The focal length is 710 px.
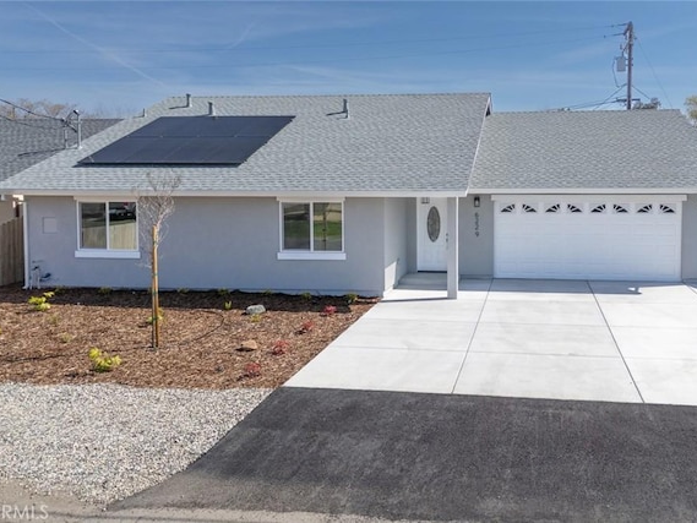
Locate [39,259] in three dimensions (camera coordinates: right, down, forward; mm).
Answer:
(-7179, -58, 16444)

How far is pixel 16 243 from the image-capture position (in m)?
17.5

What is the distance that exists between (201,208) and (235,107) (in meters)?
6.68

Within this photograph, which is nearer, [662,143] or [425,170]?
[425,170]

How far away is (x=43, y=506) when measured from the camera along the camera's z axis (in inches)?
209

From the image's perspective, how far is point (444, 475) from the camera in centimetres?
575

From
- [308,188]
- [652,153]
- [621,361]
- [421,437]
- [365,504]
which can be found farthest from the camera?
[652,153]

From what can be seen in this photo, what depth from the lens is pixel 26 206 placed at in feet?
54.0

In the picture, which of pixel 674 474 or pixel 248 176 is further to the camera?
pixel 248 176

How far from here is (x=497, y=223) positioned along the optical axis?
58.6 ft

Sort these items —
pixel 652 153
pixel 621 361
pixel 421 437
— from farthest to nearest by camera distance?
pixel 652 153
pixel 621 361
pixel 421 437

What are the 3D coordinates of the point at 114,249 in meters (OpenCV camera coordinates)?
(-5.38, -0.28, 16.25)

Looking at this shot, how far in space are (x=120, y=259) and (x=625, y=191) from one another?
11811 millimetres

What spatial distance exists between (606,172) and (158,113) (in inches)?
507

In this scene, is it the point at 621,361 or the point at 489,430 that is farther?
the point at 621,361

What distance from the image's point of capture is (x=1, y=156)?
22916mm

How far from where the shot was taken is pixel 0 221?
71.6ft

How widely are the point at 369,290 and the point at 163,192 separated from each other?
4753 millimetres

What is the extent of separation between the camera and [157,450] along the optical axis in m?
6.39

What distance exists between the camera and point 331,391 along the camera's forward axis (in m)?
8.19

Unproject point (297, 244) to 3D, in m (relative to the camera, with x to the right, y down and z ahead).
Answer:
(-1.14, -0.38, 15.60)

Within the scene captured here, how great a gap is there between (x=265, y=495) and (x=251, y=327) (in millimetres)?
6721

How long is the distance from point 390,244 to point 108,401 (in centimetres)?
894
